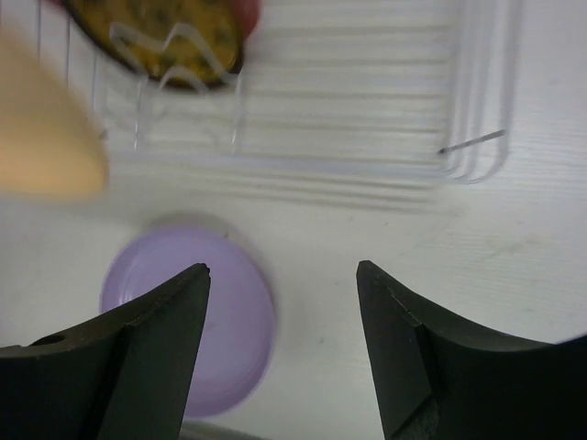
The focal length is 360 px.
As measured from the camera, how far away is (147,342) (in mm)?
88

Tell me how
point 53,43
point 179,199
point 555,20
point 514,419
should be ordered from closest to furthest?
point 514,419
point 555,20
point 179,199
point 53,43

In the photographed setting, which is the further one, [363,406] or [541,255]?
[363,406]

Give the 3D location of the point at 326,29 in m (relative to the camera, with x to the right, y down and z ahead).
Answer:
(0.030, -0.182, 0.340)

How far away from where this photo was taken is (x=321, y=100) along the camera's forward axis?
344 millimetres

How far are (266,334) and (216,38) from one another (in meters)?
0.278

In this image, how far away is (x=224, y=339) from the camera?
37.1cm

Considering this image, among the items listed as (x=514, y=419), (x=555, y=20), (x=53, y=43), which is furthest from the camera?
(x=53, y=43)

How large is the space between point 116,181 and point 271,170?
180mm

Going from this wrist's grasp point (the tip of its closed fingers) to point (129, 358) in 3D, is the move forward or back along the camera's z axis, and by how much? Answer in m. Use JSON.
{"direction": "back", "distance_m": 0.071}

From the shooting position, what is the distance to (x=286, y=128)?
13.92 inches

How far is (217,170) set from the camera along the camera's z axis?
0.372 metres

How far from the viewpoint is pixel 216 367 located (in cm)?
37.1

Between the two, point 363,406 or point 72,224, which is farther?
point 72,224

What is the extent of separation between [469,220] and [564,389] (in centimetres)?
30.6

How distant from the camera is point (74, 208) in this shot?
1.368 feet

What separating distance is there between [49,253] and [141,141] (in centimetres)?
18.2

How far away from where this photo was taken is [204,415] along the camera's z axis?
364 mm

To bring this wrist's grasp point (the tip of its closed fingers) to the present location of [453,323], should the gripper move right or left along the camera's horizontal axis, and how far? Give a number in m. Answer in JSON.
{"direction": "right", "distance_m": 0.041}

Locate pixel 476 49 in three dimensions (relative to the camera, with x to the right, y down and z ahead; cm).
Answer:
(15.7, -15.1, 31.1)

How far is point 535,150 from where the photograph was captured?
0.303 m

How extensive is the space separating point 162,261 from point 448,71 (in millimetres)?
336

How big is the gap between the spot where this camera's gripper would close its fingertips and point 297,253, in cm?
20.7

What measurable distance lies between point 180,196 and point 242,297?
0.410 ft

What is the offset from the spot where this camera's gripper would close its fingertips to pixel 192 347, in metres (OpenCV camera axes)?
(-0.030, 0.024, -0.025)

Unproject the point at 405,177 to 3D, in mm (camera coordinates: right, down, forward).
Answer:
(100, -41, 329)

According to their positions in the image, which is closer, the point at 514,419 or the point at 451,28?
the point at 514,419
